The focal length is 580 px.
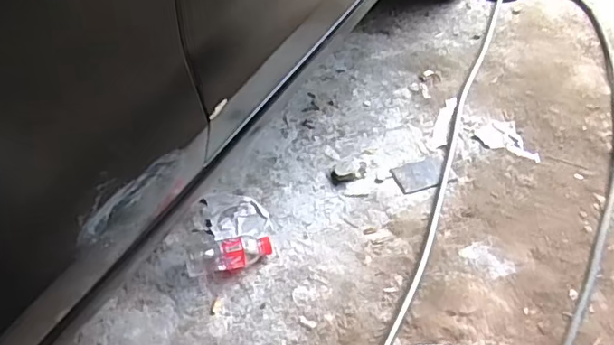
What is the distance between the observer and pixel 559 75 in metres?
1.313

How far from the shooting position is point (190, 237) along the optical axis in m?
0.982

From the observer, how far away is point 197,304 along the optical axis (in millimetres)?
906

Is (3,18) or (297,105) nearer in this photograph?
(3,18)

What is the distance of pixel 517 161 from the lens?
1123 millimetres

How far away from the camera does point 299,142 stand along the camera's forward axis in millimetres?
1153

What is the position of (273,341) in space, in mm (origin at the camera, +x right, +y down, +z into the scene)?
(-50, 255, 864)

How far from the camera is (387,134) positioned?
1.179 metres

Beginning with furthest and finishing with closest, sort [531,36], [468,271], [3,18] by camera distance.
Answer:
[531,36], [468,271], [3,18]

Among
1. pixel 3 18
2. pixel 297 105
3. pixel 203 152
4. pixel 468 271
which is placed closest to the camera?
pixel 203 152

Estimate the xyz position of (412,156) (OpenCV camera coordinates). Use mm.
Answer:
(207, -31, 1126)

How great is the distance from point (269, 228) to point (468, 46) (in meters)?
0.710

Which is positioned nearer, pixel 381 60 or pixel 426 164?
pixel 426 164

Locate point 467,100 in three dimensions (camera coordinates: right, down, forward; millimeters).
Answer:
(345, -154, 1237)

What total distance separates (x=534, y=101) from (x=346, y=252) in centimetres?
59.1

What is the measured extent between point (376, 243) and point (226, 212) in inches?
10.62

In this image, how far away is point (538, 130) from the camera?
118.2cm

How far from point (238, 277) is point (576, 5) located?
3.850 feet

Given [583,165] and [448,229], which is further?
[583,165]

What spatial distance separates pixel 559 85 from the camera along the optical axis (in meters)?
1.291

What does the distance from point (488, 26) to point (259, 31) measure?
74.3cm

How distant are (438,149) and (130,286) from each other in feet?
2.048

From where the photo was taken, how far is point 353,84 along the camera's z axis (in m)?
1.281
